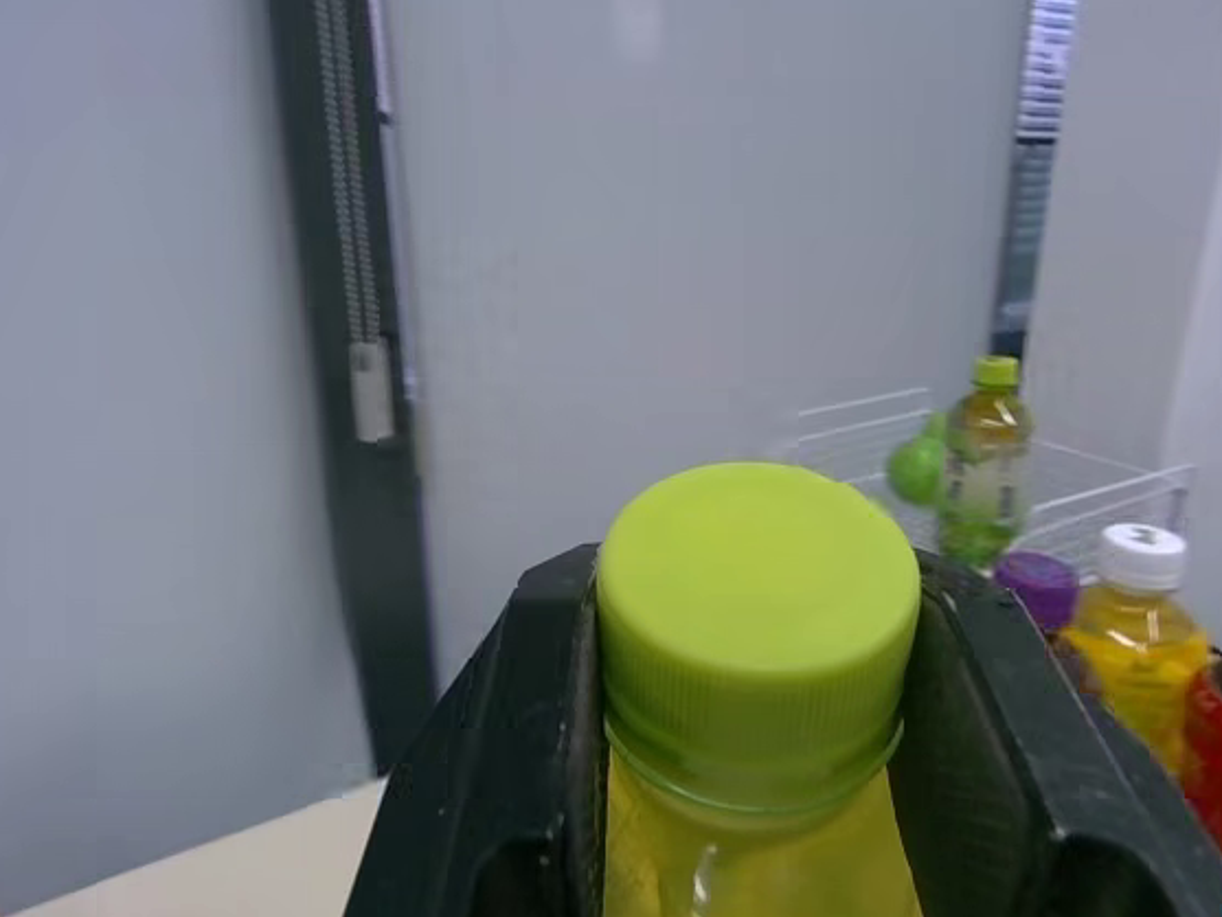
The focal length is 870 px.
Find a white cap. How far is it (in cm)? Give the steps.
Location: (1137, 558)
Edges: (1098, 558), (1185, 558)
Size in pixels = 1185 - 1098 = 87 px
Real size ~ 3.3 cm
Depth = focal length * real size / size in pixels = 870 * 3.3 / 87 = 33.0 cm
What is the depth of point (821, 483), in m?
0.093
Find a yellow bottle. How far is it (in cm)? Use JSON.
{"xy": [1137, 637], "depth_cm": 34.3}
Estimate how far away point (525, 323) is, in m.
0.787
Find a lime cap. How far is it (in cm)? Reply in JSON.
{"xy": [757, 586], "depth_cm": 7.9}
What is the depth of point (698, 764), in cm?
7.7
